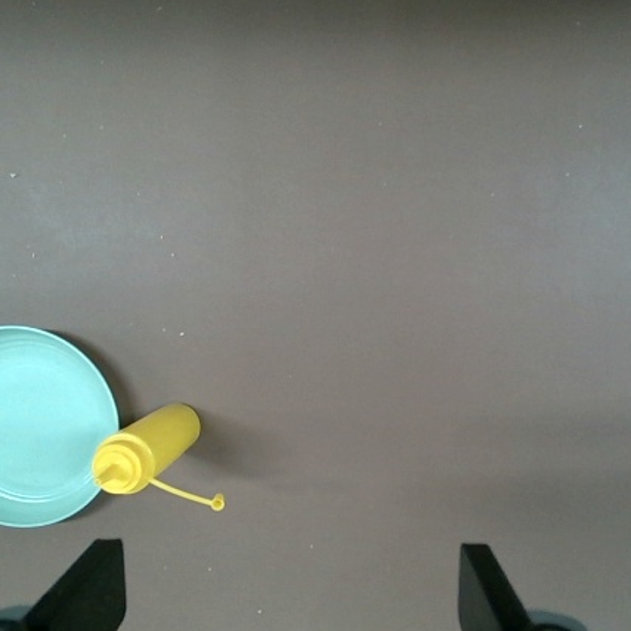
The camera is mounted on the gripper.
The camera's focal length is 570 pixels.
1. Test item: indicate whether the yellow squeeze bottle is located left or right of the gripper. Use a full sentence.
To bring the tool in line with the yellow squeeze bottle, nudge it left.
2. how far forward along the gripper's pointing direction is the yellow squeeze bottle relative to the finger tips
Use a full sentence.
In the pointing direction, the distance still to close between the jaws and the yellow squeeze bottle is 251 millimeters.
